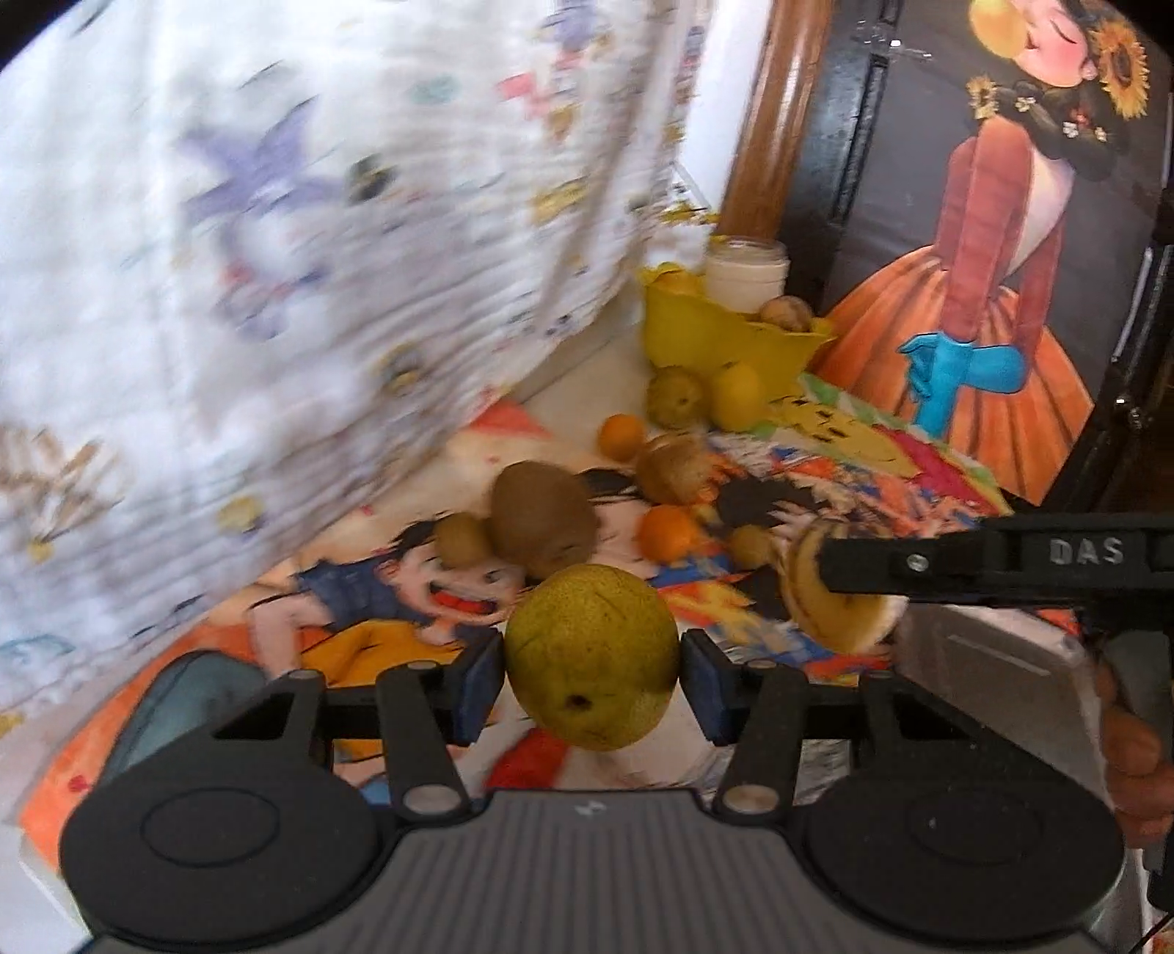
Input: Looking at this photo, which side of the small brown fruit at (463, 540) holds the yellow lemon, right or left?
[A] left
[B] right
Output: B
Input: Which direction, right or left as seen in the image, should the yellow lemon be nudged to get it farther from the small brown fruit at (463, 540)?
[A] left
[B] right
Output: B
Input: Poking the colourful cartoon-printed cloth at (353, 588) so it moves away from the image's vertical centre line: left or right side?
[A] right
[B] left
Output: A
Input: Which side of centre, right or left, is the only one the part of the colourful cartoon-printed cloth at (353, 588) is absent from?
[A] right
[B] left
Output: A
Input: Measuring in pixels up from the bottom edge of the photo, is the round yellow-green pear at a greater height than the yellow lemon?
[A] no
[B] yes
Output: A
